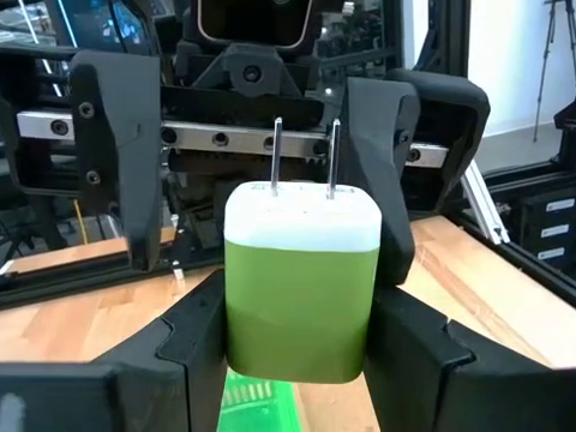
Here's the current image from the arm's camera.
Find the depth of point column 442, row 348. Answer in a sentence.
The camera is separated from point column 442, row 348 by 6.4 cm.
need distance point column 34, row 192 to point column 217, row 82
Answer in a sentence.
distance from point column 34, row 192 to point column 217, row 82 is roughly 8.8 cm
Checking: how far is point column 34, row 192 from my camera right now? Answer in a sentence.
The camera sees point column 34, row 192 at a depth of 15.2 cm.
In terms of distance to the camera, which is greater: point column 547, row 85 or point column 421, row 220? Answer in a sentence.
Measured from the camera, the farther of point column 547, row 85 and point column 421, row 220 is point column 547, row 85.
